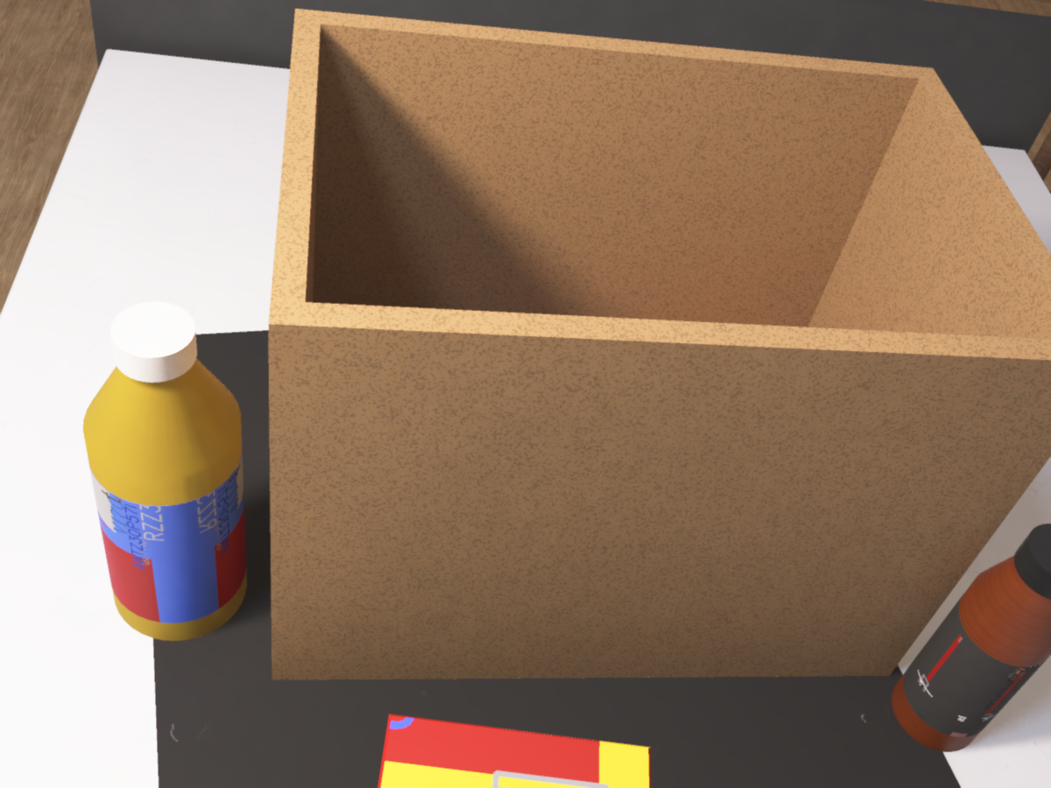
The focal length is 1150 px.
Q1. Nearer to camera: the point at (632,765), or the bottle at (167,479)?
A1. point at (632,765)

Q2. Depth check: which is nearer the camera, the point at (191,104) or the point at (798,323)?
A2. point at (798,323)

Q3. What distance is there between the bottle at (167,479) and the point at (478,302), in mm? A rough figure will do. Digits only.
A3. 224

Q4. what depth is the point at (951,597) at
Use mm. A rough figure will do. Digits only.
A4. 612

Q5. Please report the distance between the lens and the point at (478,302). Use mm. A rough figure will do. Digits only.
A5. 618

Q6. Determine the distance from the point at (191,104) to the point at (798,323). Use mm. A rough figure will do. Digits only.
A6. 457

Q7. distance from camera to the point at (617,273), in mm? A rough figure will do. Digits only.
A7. 612

